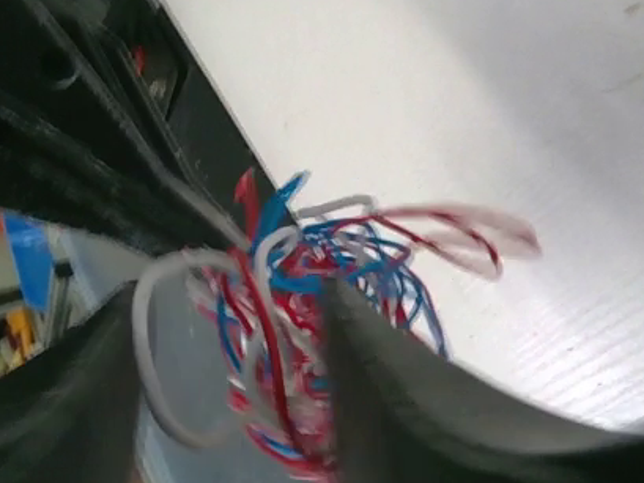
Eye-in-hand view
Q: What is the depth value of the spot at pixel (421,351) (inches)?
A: I'd estimate 4.0 inches.
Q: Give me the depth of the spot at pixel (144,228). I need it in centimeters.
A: It's 16.5 centimeters away.
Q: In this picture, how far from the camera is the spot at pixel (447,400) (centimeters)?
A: Roughly 8.4 centimeters from the viewpoint.
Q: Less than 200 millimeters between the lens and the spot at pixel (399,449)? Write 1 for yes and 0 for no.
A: 1
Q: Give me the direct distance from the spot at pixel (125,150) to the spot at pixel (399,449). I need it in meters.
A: I'd say 0.098 meters.
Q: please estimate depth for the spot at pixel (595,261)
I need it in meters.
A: That's 0.288 meters.
